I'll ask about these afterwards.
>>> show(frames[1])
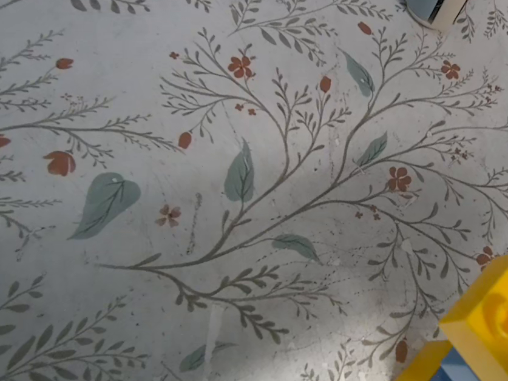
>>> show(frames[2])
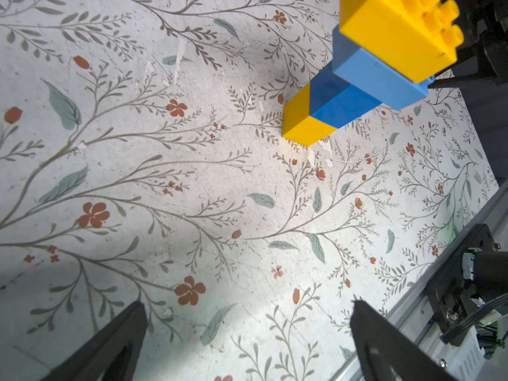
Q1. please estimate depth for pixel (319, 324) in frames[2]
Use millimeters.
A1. 183 mm

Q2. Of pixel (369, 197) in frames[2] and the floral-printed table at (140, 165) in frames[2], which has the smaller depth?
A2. the floral-printed table at (140, 165) in frames[2]

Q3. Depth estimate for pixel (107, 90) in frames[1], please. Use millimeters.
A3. 236 mm

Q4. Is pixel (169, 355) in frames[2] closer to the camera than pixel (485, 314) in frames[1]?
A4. no

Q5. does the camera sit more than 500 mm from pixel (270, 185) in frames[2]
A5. no

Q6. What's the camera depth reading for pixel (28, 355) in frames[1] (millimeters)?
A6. 197 mm

